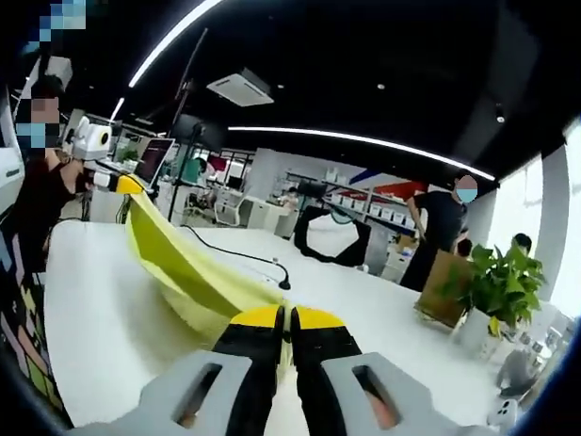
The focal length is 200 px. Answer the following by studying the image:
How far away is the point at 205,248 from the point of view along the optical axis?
0.662 meters

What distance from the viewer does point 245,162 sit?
19.970ft

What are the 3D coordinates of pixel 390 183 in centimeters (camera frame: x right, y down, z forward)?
(262.4, -90.9, 471.4)

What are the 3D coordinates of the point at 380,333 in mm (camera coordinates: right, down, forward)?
(235, 301, 415)

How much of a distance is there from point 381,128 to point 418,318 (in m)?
3.486

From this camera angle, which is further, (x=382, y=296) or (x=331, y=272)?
(x=331, y=272)

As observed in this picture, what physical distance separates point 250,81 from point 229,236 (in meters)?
2.653

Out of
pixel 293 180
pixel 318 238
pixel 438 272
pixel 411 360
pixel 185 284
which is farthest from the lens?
pixel 293 180

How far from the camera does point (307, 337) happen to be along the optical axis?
0.240ft

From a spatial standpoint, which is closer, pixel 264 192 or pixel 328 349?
pixel 328 349

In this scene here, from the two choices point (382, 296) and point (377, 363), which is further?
point (382, 296)

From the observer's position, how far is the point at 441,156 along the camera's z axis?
2.752 meters

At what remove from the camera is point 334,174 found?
209.66 inches

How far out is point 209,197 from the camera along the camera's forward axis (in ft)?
11.873

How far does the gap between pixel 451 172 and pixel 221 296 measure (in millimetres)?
5498

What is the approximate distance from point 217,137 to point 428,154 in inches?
137.93

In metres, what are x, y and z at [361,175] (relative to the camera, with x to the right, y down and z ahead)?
(1.929, -1.153, 5.114)

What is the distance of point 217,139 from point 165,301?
6.990 ft

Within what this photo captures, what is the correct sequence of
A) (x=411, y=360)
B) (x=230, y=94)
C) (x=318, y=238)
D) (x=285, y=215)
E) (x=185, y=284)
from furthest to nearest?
(x=285, y=215) > (x=230, y=94) > (x=318, y=238) > (x=411, y=360) > (x=185, y=284)

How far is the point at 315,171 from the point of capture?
5.616 m

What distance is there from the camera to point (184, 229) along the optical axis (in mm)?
764

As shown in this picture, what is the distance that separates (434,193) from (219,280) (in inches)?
69.42

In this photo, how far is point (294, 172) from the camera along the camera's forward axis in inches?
230.46
